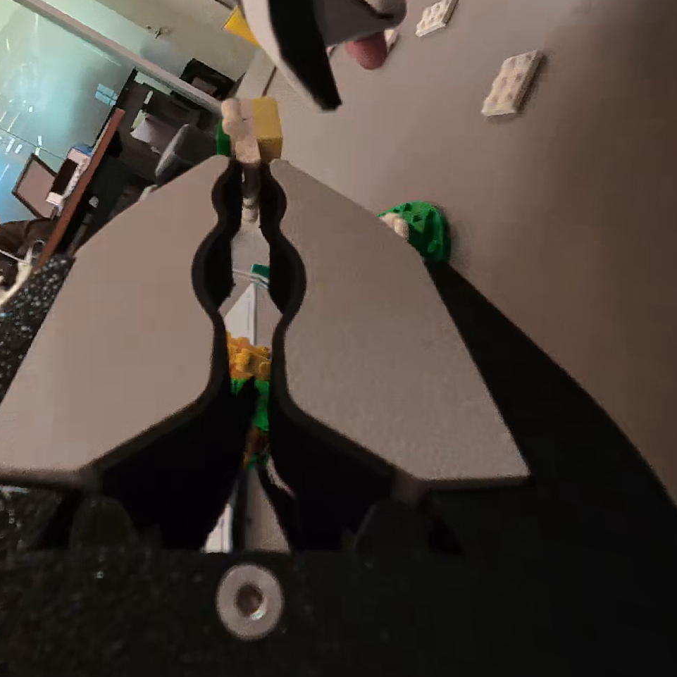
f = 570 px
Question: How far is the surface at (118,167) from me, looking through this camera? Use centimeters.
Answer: Close to 169.0 centimeters.

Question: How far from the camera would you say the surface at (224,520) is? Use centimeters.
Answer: The surface at (224,520) sits about 25.6 centimeters away.

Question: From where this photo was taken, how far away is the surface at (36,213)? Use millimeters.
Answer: Roughly 2503 millimeters.

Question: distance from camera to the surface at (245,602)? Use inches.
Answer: Somewhere near 2.3 inches.

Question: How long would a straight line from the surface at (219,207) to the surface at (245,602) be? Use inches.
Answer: Around 2.7 inches.

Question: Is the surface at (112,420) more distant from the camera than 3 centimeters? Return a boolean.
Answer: true

